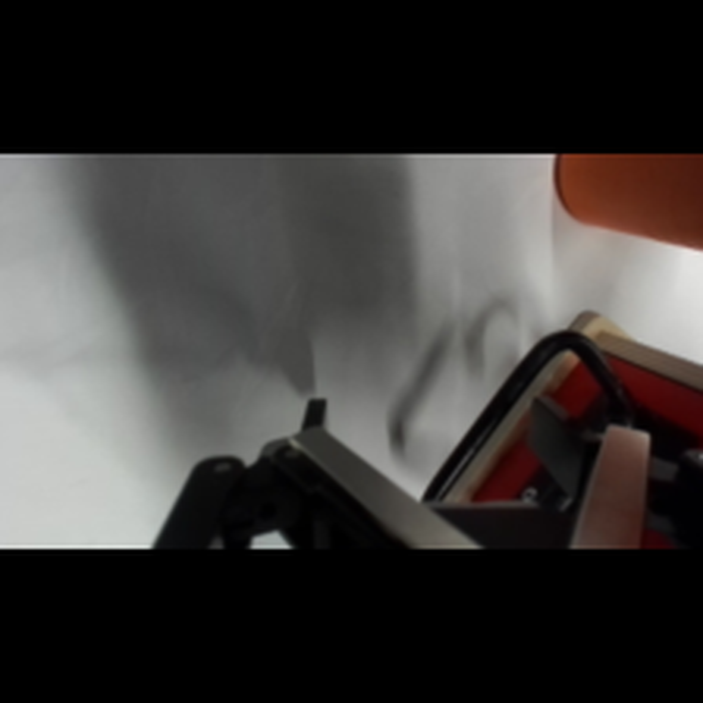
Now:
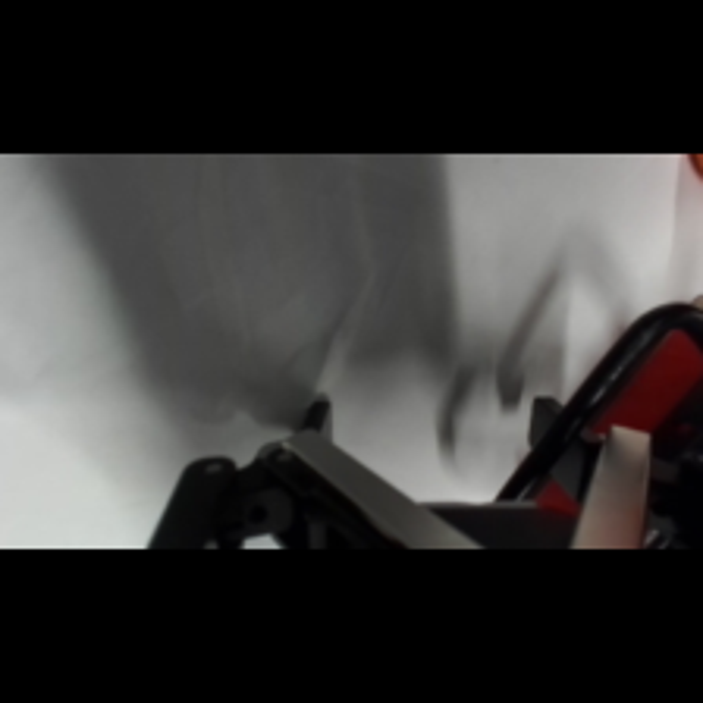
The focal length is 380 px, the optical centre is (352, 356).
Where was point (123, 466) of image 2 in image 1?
[60, 444]
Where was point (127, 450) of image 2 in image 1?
[63, 429]
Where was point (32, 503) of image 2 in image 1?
out of view
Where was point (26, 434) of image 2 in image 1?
out of view
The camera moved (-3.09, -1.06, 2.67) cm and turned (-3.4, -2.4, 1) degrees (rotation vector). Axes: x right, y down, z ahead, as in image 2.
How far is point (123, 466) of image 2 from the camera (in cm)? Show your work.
In image 1: (60, 444)
Lens distortion: small
Without the rotation = (60, 444) rotated by (3.4, 2.4, -1) degrees = (89, 423)
Shift in y = 423 - 466 = -43 px
Pixels from centre = 423 - 356 = 67 px
Depth = (focal length × move down - pixels from centre × move ahead) / shift = (380 × (-1.06) - 67 × 2.67) / (-43) = (-402.8 - 178.89) / (-43) = -581.69 / (-43) = 13.5 cm
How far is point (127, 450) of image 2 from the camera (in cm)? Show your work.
In image 1: (63, 429)
Lens distortion: small
Without the rotation = (63, 429) rotated by (3.4, 2.4, -1) degrees = (91, 409)
Shift in y = 409 - 450 = -41 px
Pixels from centre = 409 - 356 = 53 px
Depth = (focal length × move down - pixels from centre × move ahead) / shift = (380 × (-1.06) - 53 × 2.67) / (-41) = (-402.8 - 141.51) / (-41) = -544.31 / (-41) = 13.3 cm
